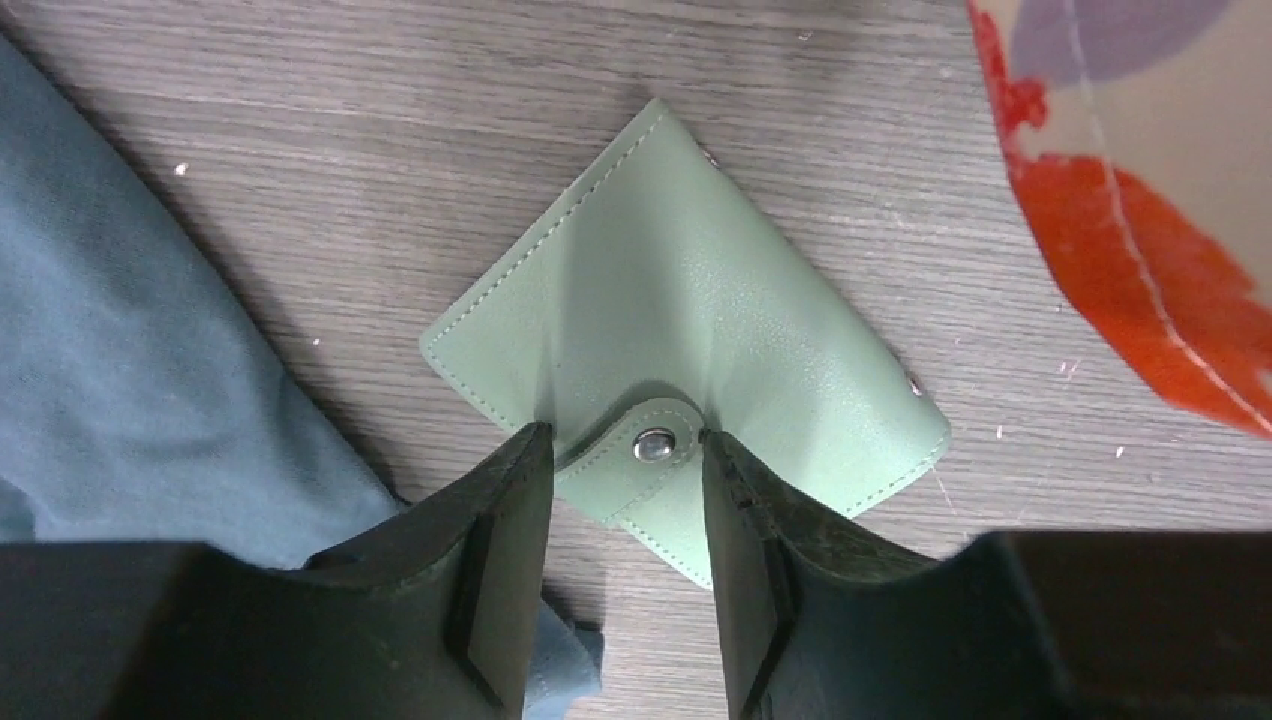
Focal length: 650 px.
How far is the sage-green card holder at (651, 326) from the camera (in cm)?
15.4
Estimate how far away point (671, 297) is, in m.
0.143
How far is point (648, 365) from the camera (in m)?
0.150
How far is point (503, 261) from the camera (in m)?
0.143
